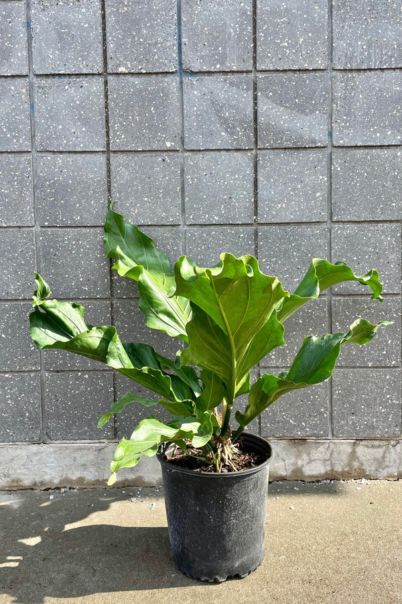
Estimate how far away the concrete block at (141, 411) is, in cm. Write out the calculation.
Endpoints: (119, 373), (119, 440)
Real size ~ 31.7 cm
Apparent size = 440 - 373 = 67 px
Focal length ~ 470 px
Distance from the camera = focal length * real size / apparent size = 470 * 31.7 / 67 = 222.4 cm
